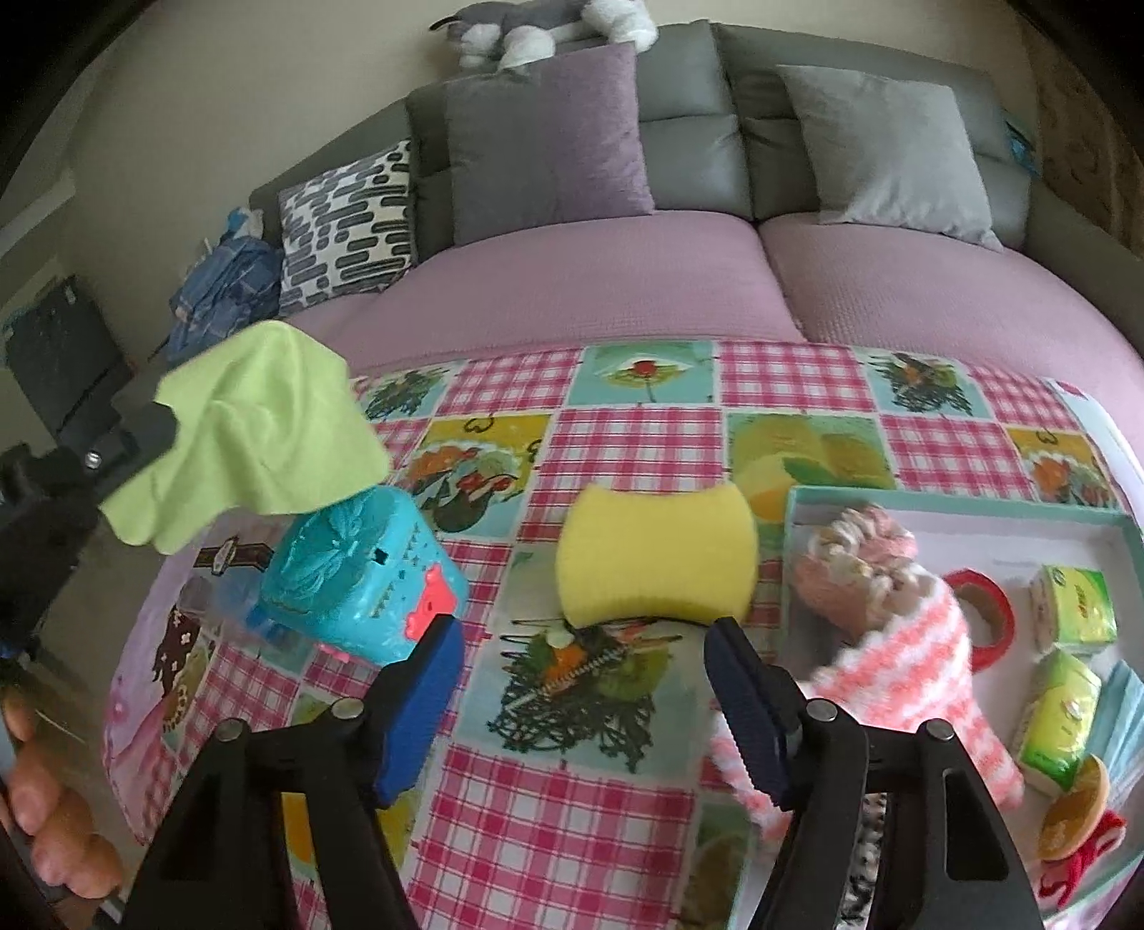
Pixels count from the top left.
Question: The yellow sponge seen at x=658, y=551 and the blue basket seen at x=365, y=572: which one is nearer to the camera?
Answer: blue basket

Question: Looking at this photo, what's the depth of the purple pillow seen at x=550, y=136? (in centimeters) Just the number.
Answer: 58.0

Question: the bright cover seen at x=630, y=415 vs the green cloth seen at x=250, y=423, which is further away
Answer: bright cover

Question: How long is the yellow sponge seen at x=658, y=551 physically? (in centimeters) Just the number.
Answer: 9.9

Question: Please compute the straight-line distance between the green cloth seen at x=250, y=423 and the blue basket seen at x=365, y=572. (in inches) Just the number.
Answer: 3.0

